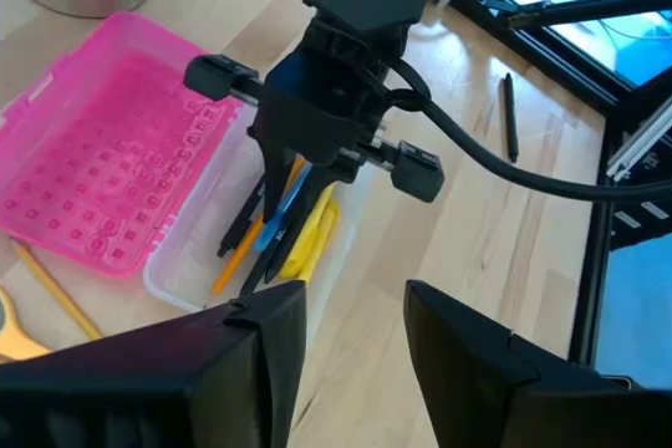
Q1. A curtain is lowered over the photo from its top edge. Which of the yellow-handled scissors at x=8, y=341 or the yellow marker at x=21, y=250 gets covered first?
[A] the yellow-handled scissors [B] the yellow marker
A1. B

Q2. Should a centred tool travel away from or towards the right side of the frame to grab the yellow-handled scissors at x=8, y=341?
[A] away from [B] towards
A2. A

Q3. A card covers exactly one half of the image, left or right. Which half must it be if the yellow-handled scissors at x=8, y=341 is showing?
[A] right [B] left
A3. A

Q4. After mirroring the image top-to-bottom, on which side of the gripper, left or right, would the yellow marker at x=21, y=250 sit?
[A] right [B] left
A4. B

